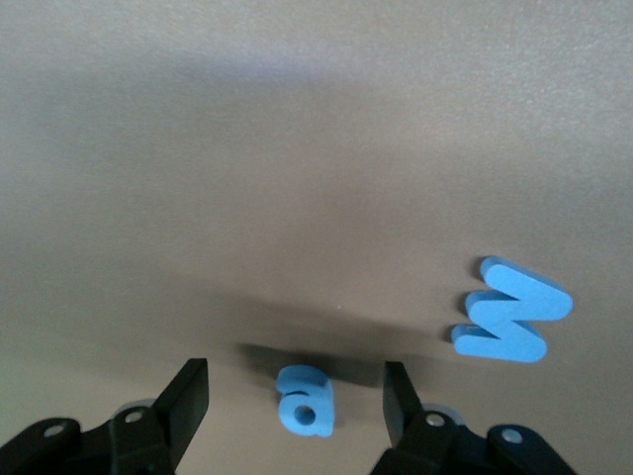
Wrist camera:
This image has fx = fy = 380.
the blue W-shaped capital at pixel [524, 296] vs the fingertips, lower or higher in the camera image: higher
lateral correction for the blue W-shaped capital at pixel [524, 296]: right
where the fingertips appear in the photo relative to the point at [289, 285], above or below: below
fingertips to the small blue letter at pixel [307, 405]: 0.9 cm
